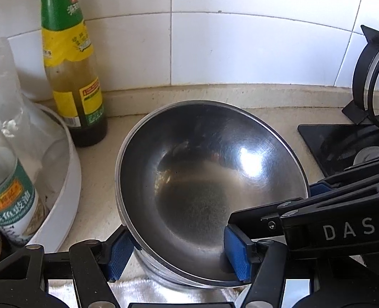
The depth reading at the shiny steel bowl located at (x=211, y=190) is 17 cm.
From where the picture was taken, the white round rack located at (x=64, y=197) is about 25 cm away.
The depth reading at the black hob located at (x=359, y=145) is 41 cm.
